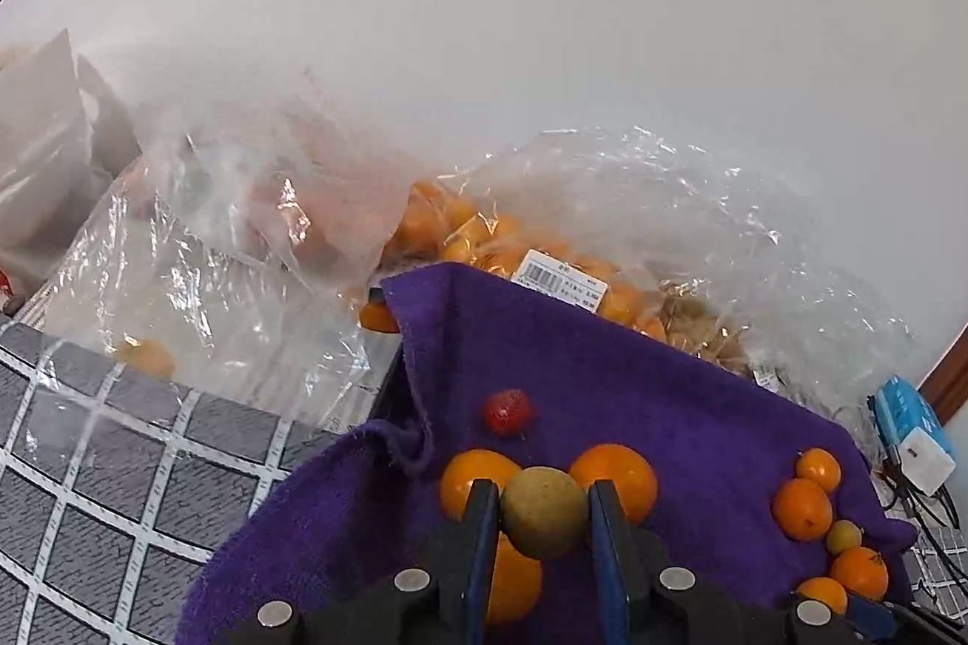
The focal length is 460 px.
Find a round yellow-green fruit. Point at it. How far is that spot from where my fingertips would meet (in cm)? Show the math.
Where the fingertips would meet: at (541, 495), depth ~ 13.1 cm
Round yellow-green fruit: at (544, 512), depth ~ 10.3 cm
Ahead = object depth - fingertip depth = 10.3 - 13.1 = -2.8 cm
Right of the fingertips ~ 0.1 cm
Down from the fingertips ~ -0.3 cm
Distance = sqrt(ahead**2 + right**2 + down**2) = sqrt((-2.8)**2 + 0.1**2 + (-0.3)**2) = 2.8 cm
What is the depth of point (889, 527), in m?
0.230
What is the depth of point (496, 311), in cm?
24.2
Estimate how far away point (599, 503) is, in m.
0.104
